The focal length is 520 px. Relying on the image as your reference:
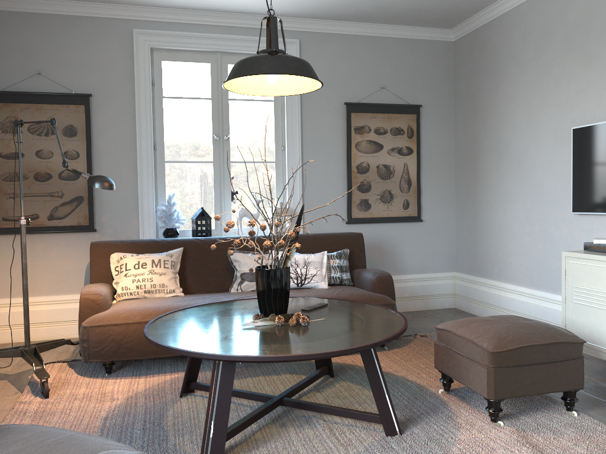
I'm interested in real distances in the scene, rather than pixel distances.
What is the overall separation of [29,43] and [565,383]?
444cm

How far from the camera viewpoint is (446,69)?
5.19m

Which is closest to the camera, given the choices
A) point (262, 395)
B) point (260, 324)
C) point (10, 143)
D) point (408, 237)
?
point (260, 324)

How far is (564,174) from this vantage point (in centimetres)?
383

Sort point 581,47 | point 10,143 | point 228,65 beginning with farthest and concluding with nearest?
point 228,65 → point 10,143 → point 581,47

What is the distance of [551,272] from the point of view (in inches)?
157

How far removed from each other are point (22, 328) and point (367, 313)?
3010 millimetres

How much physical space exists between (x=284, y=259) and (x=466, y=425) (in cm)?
117

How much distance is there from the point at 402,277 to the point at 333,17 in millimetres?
2512

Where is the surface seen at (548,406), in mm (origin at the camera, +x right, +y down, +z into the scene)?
(1259, 937, 2686)

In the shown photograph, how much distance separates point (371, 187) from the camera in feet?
16.3

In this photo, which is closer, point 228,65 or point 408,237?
point 228,65

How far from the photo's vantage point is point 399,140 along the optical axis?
5.03 m

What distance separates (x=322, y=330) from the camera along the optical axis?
7.94ft

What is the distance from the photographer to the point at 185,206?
182 inches

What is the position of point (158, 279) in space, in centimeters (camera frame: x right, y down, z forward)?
(-102, 40, 370)

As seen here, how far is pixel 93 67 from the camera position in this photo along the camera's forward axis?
14.3 ft

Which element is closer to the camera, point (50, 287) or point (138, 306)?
point (138, 306)

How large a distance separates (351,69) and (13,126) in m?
2.94

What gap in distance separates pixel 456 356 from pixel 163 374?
1800mm

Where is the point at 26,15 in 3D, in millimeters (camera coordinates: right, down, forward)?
(-2212, -1668, 4205)

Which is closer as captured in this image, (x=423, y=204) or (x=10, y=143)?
(x=10, y=143)

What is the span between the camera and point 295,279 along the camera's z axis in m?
3.86
